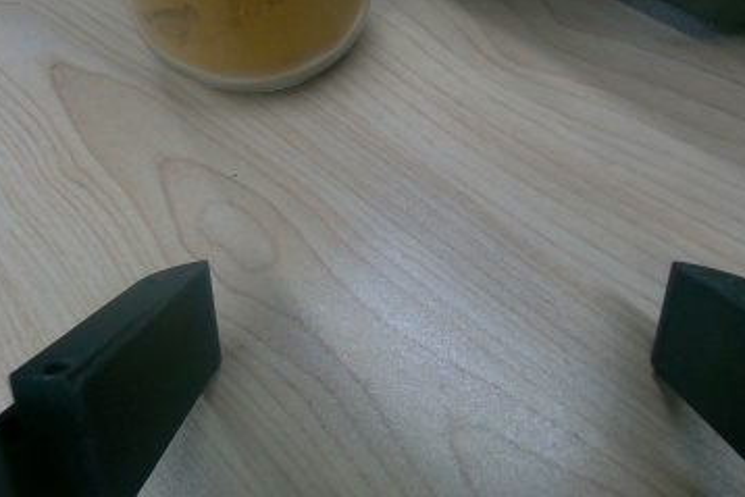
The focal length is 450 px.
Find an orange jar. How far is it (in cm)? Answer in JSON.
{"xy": [250, 44], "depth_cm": 10.1}
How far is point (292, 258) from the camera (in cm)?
9.7
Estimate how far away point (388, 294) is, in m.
0.09
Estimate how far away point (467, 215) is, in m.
0.10
